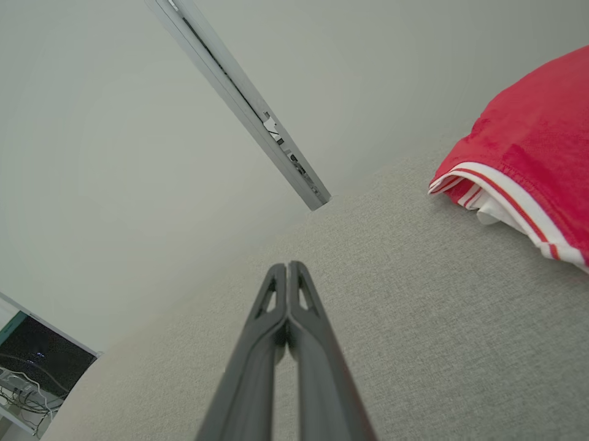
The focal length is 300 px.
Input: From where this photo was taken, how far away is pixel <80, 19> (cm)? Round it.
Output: 60 cm
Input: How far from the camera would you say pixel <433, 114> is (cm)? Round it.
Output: 71 cm
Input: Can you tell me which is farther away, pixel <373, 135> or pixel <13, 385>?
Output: pixel <13, 385>
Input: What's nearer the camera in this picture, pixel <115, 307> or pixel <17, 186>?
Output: pixel <17, 186>
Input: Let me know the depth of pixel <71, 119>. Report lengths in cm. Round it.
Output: 69 cm
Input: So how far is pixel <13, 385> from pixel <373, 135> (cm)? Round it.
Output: 202 cm
